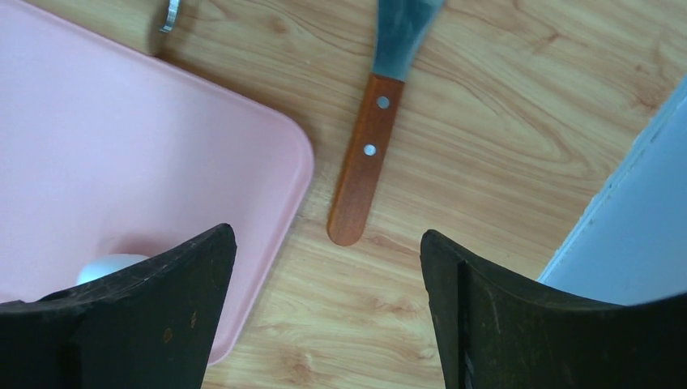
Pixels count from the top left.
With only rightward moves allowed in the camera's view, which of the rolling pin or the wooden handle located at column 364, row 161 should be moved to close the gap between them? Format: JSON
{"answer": "the rolling pin"}
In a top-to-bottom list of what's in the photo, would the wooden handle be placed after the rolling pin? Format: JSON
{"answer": "yes"}
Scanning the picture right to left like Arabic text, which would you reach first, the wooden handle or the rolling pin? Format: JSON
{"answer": "the wooden handle"}
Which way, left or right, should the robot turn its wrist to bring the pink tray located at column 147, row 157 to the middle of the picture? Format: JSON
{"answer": "left"}
